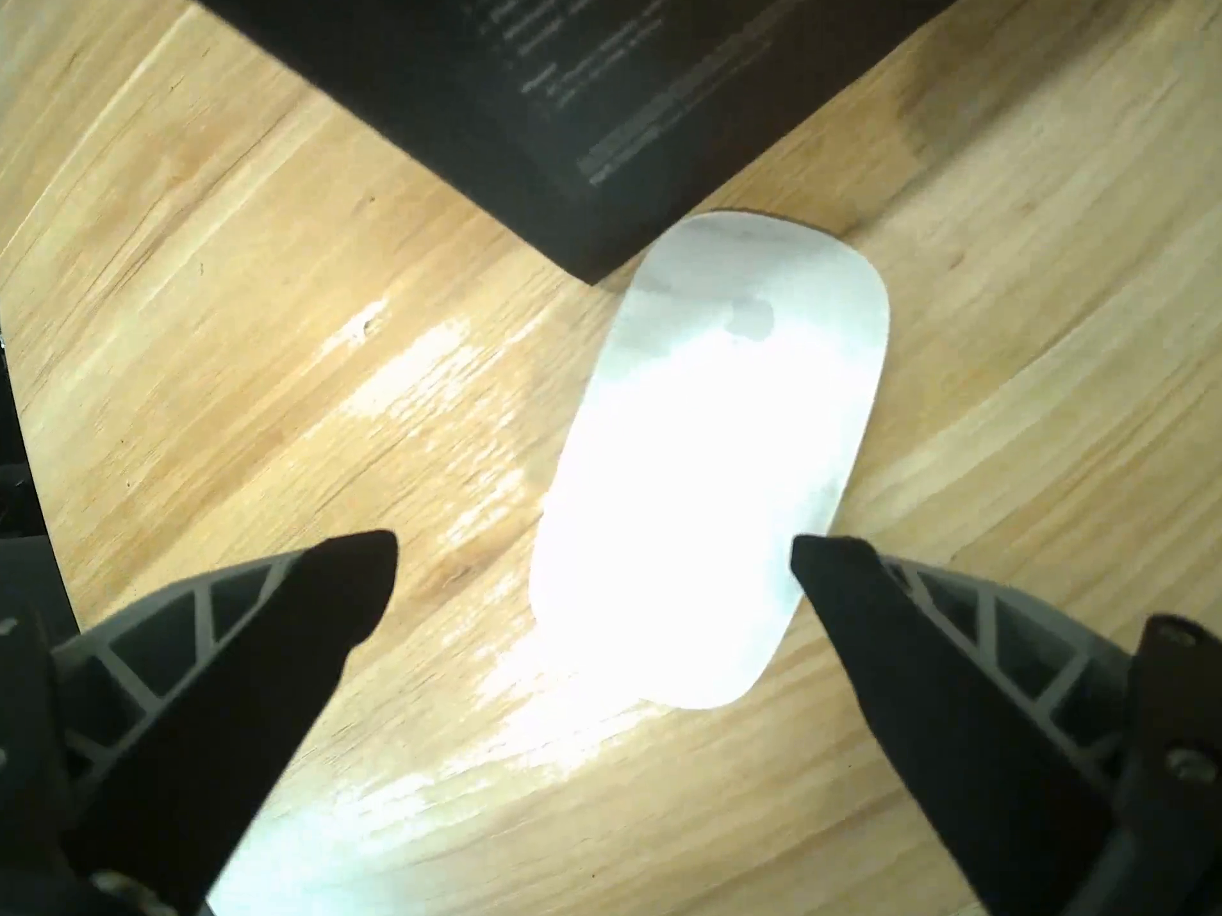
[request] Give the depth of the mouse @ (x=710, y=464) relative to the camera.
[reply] about 129 mm
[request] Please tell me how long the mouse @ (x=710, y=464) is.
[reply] about 110 mm
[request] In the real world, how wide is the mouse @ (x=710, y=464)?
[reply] about 58 mm
